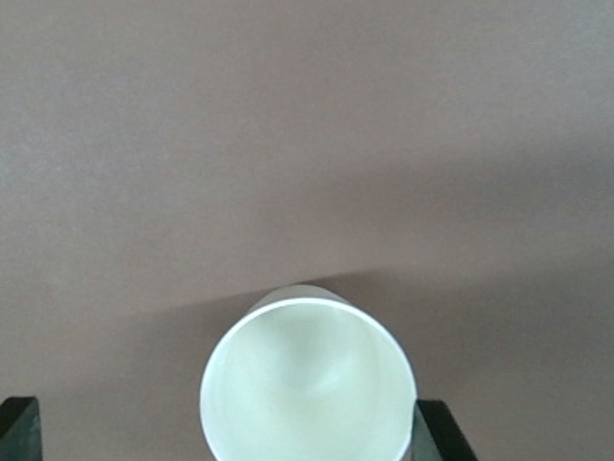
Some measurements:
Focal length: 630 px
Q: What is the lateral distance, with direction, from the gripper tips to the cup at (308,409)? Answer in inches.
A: 1.2 to the right
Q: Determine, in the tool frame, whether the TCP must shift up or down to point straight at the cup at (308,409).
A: down
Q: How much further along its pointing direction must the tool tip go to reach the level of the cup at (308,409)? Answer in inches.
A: 5.0
